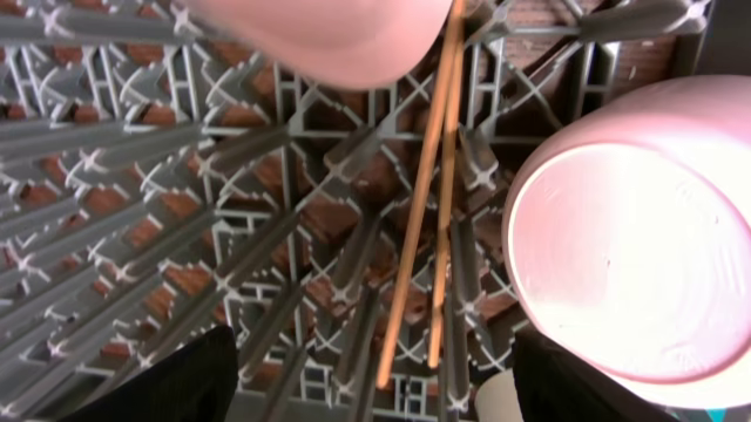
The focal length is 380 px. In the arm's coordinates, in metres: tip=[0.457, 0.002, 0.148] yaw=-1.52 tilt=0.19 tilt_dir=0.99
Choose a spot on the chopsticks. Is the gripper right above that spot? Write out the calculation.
Chopsticks: at (418, 223)
Spot straight below the gripper: (409, 201)
Error right in the picture ≈ 0.005 m
Error up in the picture ≈ -0.011 m
Picture right, in the arm's axes = (cos(yaw), sin(yaw)) = (cos(-1.52), sin(-1.52)) = (0.051, -0.999)
Picture up, in the arm's axes = (-sin(yaw), cos(yaw)) = (0.999, 0.051)
Move = error right · picture right + error up · picture up = 0.005 · (0.051, -0.999) + (-0.011) · (0.999, 0.051) = (-0.011, -0.006) m
New position = tip + move = (0.457, 0.002) + (-0.011, -0.006) = (0.446, -0.004) m
Length of the move = √((-0.011)² + (-0.006)²) = 0.013 m
Lined up (within 0.02 m)? 0.013 < 0.02, so yes
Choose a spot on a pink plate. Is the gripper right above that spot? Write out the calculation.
Pink plate: at (317, 28)
Spot straight below the gripper: (409, 201)
Error right in the picture ≈ -0.017 m
Error up in the picture ≈ 0.074 m
Picture right, in the arm's axes = (cos(yaw), sin(yaw)) = (cos(-1.52), sin(-1.52)) = (0.051, -0.999)
Picture up, in the arm's axes = (-sin(yaw), cos(yaw)) = (0.999, 0.051)
Move = error right · picture right + error up · picture up = -0.017 · (0.051, -0.999) + 0.074 · (0.999, 0.051) = (0.073, 0.021) m
New position = tip + move = (0.457, 0.002) + (0.073, 0.021) = (0.530, 0.023) m
Length of the move = √(0.073² + 0.021²) = 0.076 m
Lined up (within 0.02 m)? 0.076 ≥ 0.02, so no
